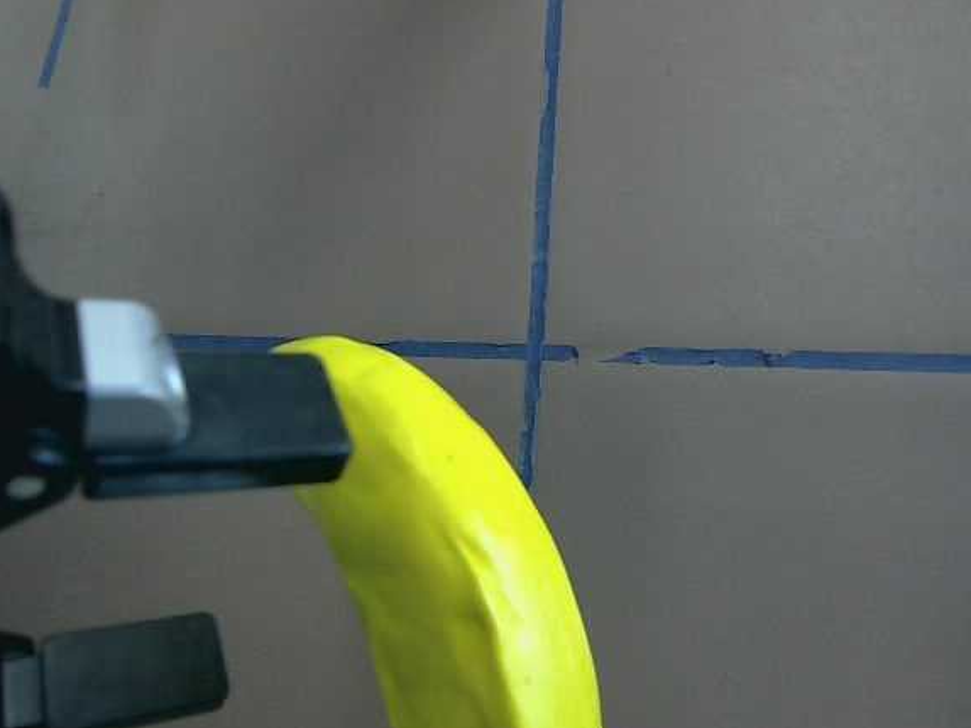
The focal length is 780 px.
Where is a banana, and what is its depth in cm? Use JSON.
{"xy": [442, 547], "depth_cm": 12.9}
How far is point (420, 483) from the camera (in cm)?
13.2
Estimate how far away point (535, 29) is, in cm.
52.1
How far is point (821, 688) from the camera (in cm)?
37.6
